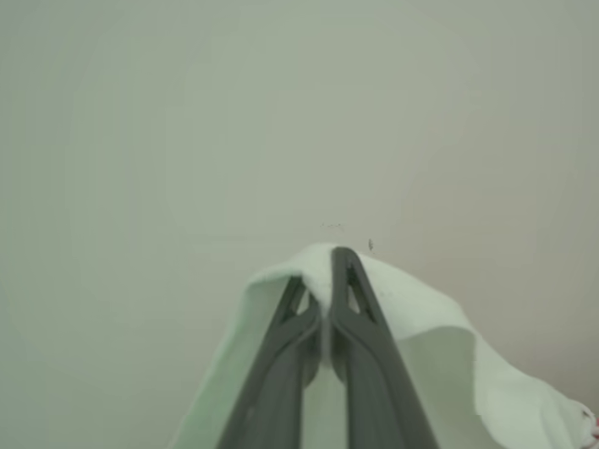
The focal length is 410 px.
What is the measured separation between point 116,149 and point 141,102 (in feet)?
0.136

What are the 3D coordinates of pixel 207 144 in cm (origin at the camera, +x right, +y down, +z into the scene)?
(-7.4, -6.5, 33.8)

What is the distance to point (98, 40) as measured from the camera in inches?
12.51

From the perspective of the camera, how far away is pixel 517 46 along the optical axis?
0.376 m

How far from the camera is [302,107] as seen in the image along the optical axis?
345 mm

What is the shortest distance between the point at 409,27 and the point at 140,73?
0.226m

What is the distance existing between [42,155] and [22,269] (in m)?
0.090

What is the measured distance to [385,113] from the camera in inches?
14.15

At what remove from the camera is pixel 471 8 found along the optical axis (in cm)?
36.4

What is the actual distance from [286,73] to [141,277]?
0.674 feet

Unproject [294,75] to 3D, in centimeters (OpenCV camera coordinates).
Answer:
(-0.4, -12.1, 34.0)

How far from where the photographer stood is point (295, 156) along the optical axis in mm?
351

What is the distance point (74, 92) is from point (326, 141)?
0.650 ft

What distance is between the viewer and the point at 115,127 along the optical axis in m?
0.326

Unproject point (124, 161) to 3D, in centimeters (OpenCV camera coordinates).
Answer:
(-13.8, -4.9, 32.9)

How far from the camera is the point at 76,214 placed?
326 mm

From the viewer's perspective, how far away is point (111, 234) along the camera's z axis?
33.2cm

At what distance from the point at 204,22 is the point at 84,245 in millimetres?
199
